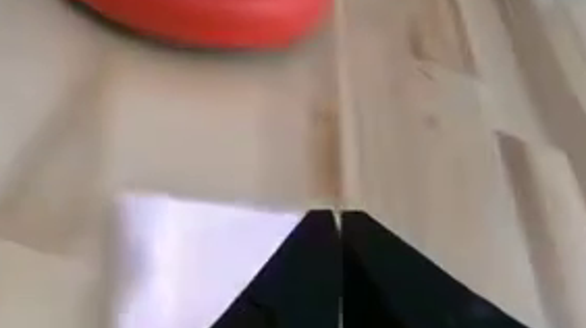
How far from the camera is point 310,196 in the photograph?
0.877 feet

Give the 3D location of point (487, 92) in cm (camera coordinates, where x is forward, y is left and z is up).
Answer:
(37.0, -10.7, 4.0)

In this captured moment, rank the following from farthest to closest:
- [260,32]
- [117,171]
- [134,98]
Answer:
1. [260,32]
2. [134,98]
3. [117,171]

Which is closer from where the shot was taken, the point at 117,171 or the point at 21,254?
the point at 21,254

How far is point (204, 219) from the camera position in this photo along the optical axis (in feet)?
0.760

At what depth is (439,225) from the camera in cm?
28.6

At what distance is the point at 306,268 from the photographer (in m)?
0.083

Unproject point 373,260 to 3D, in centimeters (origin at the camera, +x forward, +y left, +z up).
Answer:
(8.6, -1.0, -1.2)

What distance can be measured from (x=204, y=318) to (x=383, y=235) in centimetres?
12.7

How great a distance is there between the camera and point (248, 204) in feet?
0.827

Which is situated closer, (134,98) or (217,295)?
(217,295)

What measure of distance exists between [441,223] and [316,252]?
0.683 ft

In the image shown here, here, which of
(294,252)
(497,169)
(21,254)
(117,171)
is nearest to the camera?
(294,252)

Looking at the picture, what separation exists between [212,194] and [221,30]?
0.077 metres

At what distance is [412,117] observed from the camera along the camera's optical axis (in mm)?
328

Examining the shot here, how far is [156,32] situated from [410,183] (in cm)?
12.7

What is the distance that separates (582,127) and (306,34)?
17.1cm

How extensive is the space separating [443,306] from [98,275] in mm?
158

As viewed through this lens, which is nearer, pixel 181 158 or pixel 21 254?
pixel 21 254

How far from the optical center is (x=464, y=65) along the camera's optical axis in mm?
380

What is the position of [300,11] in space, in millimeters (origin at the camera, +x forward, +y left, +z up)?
(306, -3, 70)

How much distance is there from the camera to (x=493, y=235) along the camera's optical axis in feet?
0.967

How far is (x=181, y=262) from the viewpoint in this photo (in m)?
0.218
